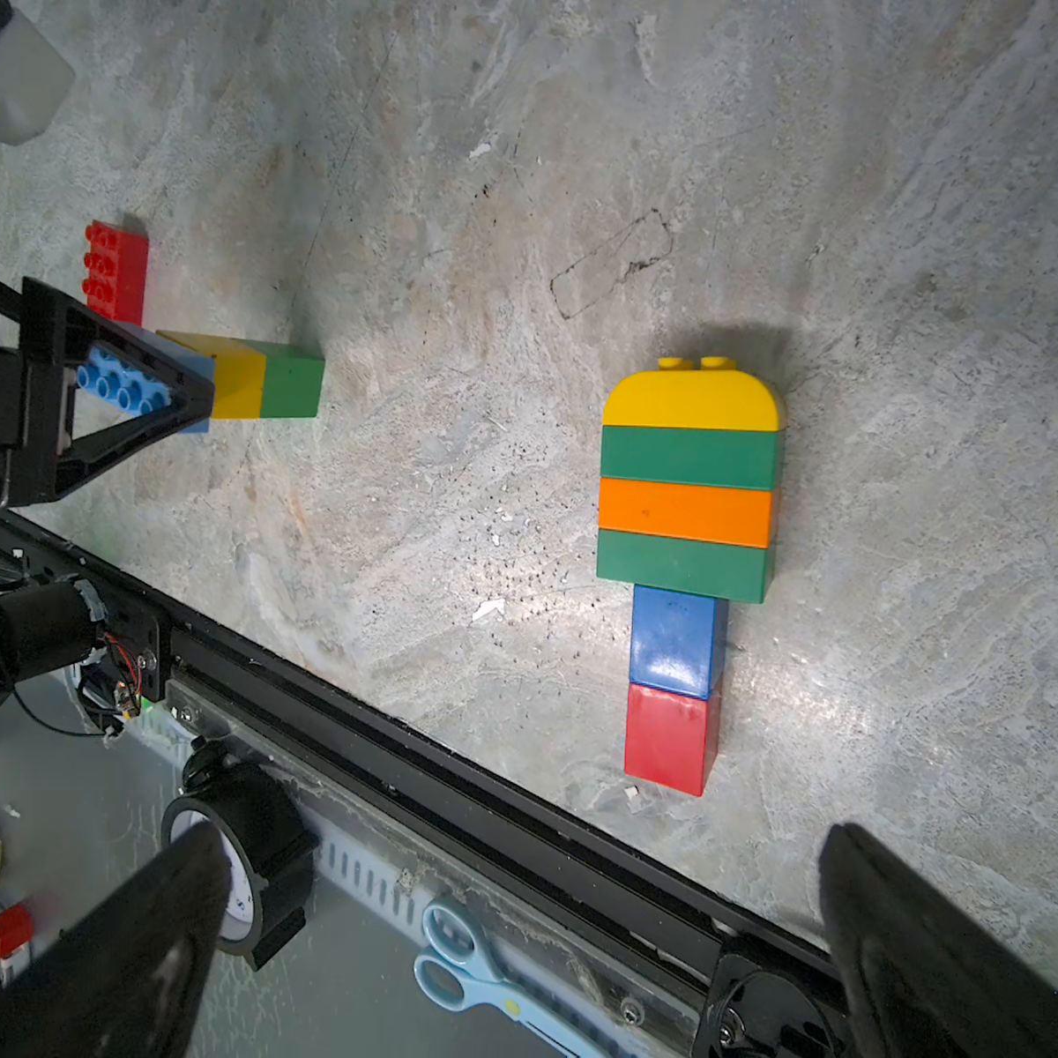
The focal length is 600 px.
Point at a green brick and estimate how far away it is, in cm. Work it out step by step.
Position in the image: (720, 570)
Edges: (597, 558), (770, 575)
Span in pixels = sqrt((770 - 597)^2 + (575 - 558)^2) = 174 px
True span ≈ 6.4 cm
Distance = focal length * true span / span in pixels = 600 * 6.4 / 174 = 22.1 cm
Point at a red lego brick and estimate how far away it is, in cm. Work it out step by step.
Position in the image: (673, 721)
Edges: (626, 733), (718, 739)
Span in pixels = sqrt((718 - 626)^2 + (739 - 733)^2) = 92 px
True span ≈ 3.5 cm
Distance = focal length * true span / span in pixels = 600 * 3.5 / 92 = 22.8 cm
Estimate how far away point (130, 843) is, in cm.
52.4
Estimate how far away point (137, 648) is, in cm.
45.1
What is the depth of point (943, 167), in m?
0.196
